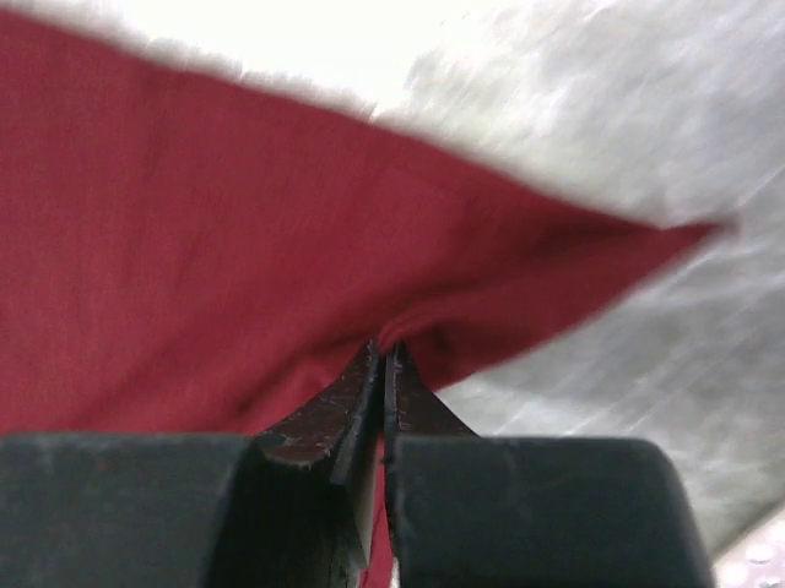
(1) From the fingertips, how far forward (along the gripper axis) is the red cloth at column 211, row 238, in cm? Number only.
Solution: 3.2
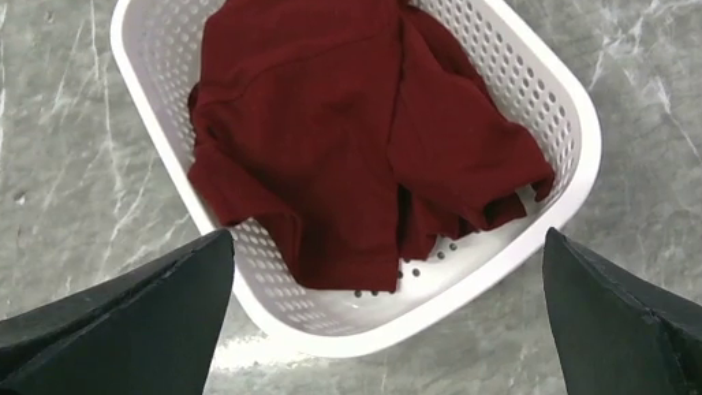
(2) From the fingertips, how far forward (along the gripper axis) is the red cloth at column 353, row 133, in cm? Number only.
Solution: 18.8
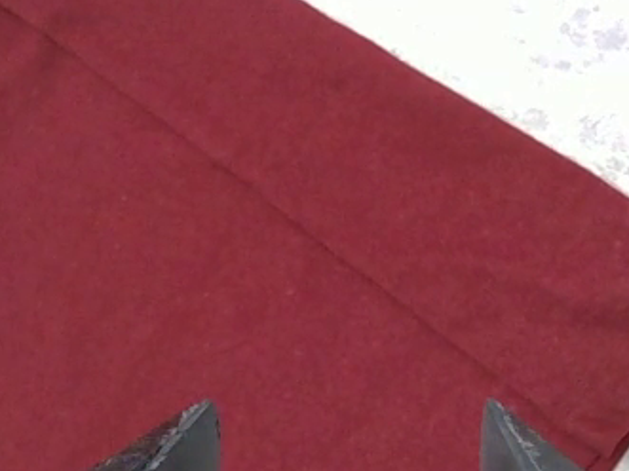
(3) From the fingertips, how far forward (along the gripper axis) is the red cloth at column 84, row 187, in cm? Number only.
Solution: 16.9
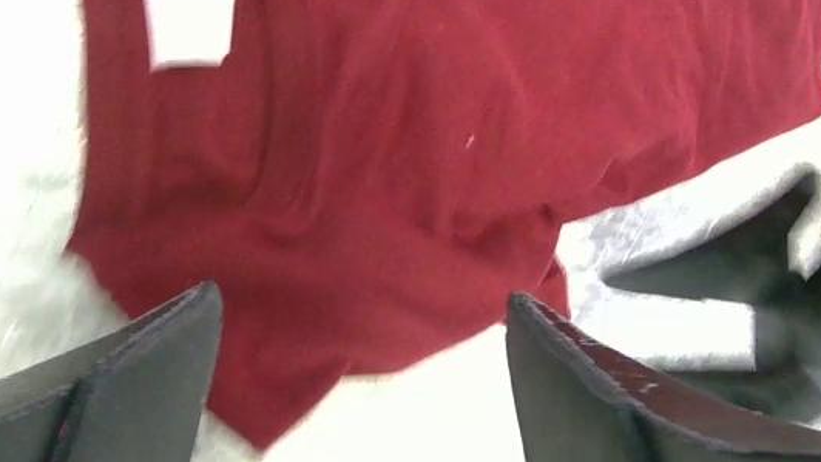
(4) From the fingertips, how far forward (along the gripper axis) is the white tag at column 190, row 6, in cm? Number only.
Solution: 13.2
